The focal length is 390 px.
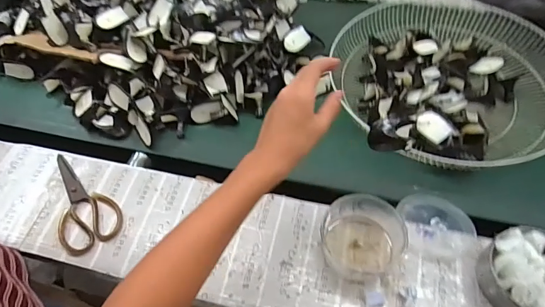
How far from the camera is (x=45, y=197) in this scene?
68.0 cm

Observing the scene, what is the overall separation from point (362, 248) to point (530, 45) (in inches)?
22.77

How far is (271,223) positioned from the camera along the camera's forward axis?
0.63m

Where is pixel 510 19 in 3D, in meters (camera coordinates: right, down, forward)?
(0.494, -0.278, 0.852)

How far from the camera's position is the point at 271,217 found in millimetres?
638

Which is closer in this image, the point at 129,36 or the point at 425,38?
the point at 129,36

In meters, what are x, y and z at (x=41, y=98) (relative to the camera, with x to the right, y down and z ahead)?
(-0.522, -0.125, 0.842)

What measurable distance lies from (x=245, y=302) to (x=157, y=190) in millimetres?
253

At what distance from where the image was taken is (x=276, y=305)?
559 millimetres

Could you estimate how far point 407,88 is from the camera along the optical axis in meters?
0.76

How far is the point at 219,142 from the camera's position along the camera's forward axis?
78.3cm

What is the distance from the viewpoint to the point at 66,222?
63.3cm

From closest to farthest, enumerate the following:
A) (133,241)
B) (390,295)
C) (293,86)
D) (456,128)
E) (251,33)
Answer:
(293,86) < (390,295) < (133,241) < (456,128) < (251,33)

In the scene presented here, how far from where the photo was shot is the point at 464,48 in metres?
0.84

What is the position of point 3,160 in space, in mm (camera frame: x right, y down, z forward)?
(-525, 13, 720)

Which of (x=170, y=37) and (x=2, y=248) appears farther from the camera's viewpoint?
(x=170, y=37)

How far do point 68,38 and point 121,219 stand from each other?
0.43 metres

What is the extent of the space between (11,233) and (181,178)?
0.994 feet

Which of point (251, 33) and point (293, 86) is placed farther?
point (251, 33)

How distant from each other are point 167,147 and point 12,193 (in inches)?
11.58

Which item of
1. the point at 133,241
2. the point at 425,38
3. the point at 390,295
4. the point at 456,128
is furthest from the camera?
the point at 425,38

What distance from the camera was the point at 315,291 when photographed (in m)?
0.57

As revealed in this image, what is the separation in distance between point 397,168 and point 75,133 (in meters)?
0.65
